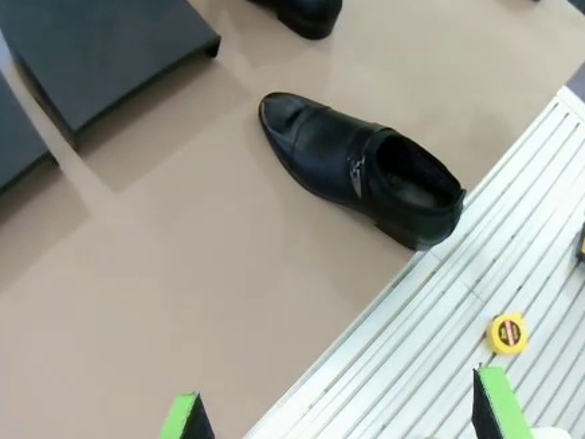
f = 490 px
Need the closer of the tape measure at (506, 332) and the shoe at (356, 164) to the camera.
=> the shoe
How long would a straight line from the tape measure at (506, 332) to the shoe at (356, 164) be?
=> 365 mm
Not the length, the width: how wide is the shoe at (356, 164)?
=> 100 mm
